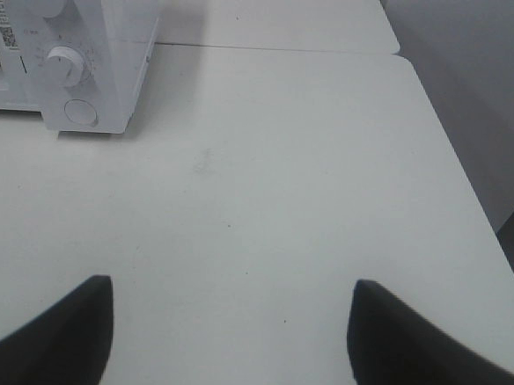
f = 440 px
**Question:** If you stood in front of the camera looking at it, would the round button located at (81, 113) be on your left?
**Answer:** no

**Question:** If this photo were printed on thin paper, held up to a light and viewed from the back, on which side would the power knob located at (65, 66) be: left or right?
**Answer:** right

